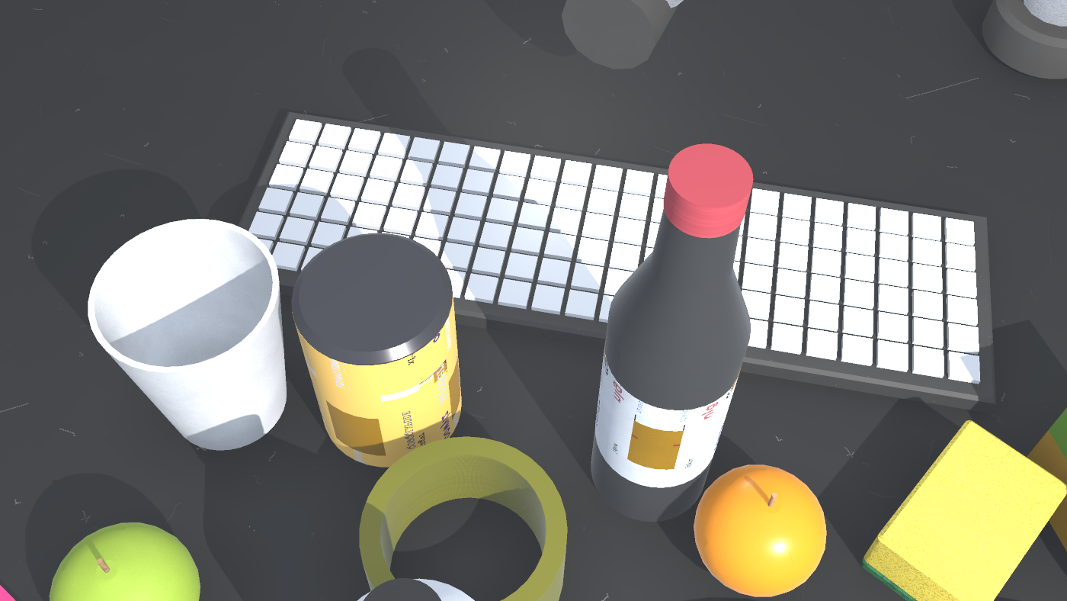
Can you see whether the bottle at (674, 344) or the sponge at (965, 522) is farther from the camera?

sponge

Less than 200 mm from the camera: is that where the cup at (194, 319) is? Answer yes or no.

no

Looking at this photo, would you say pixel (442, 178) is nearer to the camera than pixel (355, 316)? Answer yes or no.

no

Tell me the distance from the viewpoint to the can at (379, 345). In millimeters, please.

500

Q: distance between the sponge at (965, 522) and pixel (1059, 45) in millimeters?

359

